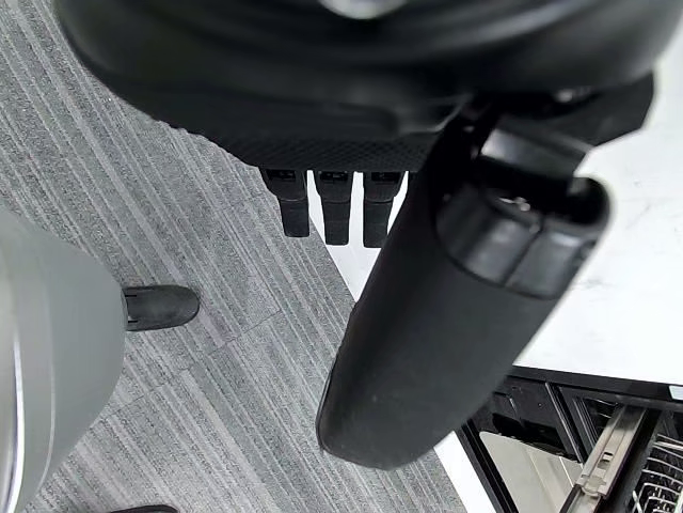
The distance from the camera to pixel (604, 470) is 0.305 m.
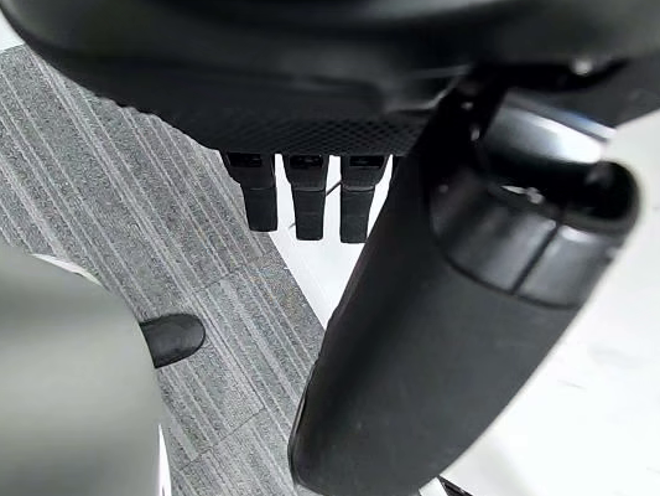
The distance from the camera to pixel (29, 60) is 0.529 m.
